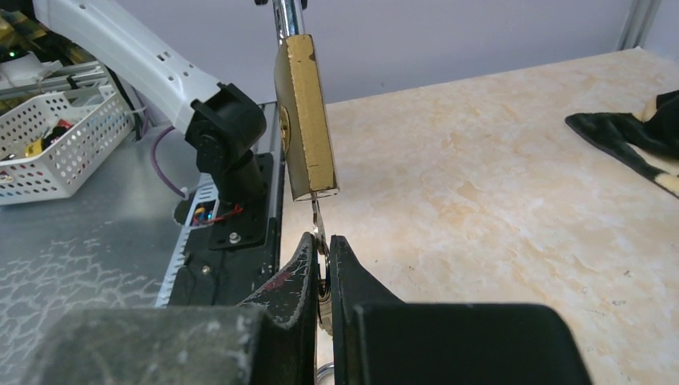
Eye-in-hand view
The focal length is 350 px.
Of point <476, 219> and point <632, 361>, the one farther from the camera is point <476, 219>.
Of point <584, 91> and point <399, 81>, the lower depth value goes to point <584, 91>.
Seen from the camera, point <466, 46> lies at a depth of 694 mm.
